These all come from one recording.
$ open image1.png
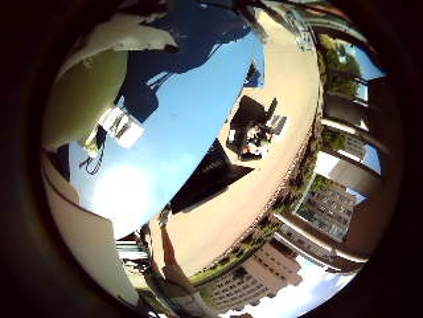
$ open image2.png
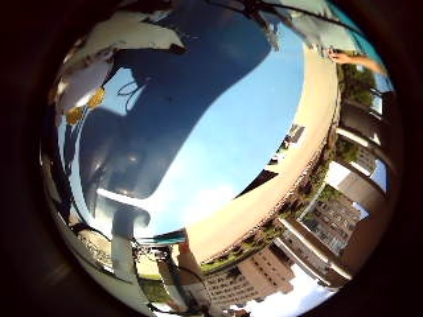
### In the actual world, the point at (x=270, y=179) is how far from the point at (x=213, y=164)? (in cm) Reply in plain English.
It comes to 41cm.

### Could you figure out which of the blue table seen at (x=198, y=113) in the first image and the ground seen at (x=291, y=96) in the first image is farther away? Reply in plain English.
Looks like the ground.

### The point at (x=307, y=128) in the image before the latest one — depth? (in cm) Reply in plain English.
The camera is 414cm from the point at (x=307, y=128) in the image before the latest one.

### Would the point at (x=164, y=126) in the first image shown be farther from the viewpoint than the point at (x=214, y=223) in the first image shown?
no

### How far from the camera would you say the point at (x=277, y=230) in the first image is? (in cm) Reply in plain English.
Maybe 451cm.

